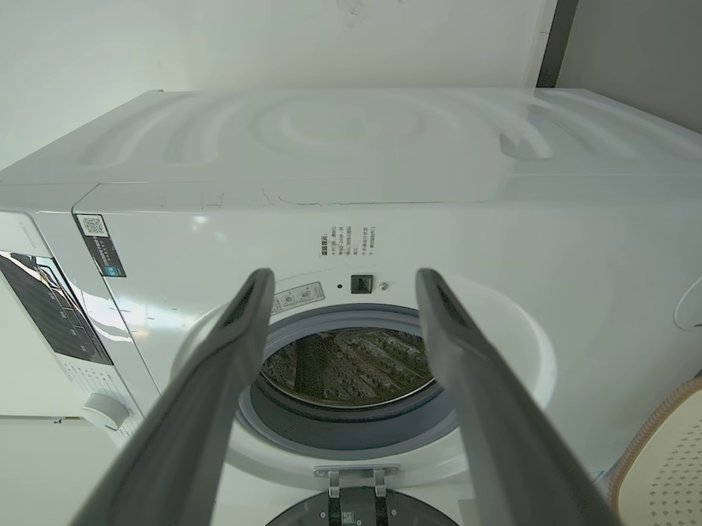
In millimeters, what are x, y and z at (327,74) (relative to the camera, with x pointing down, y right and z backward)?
(-404, -51, -765)

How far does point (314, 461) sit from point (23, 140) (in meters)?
0.94

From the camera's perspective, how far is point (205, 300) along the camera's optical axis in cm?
34.3

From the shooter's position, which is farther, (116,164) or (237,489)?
(237,489)

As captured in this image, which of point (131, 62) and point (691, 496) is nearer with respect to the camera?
point (691, 496)

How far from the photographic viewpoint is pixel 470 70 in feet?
2.56

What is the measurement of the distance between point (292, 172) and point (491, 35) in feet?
2.15

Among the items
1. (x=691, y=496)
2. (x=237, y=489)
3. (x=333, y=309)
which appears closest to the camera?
(x=333, y=309)

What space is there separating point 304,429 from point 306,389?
10.9 centimetres

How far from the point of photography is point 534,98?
657 mm

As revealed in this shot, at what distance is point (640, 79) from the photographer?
22.95 inches

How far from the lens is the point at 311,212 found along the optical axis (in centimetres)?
29.3

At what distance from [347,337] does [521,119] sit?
24.39 inches

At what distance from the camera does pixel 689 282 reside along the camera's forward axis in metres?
0.37

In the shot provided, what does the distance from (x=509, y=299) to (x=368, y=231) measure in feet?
0.54

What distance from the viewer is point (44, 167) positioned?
13.43 inches

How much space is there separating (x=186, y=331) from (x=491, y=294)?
0.31 m

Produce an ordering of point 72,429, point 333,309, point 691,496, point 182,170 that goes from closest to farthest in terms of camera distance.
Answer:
1. point 182,170
2. point 333,309
3. point 691,496
4. point 72,429

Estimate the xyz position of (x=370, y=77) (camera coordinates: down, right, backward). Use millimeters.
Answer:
(-402, 40, -774)

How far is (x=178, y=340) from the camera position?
373 millimetres

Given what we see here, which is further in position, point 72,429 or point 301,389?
point 72,429

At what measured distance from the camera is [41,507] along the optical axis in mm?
1072

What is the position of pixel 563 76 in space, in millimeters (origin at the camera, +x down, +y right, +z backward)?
(-406, 459, -780)
